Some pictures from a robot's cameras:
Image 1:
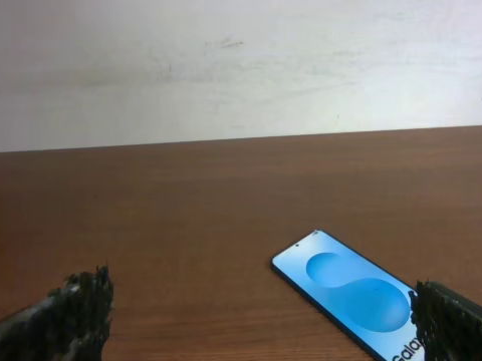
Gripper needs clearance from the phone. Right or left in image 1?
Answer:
left
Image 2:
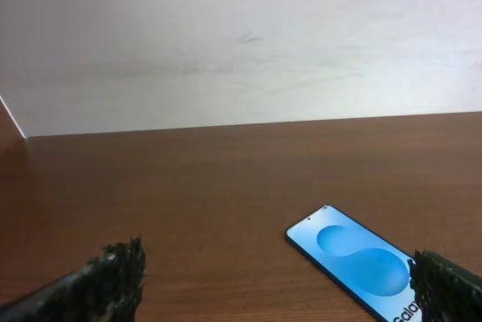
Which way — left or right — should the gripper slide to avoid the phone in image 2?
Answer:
left
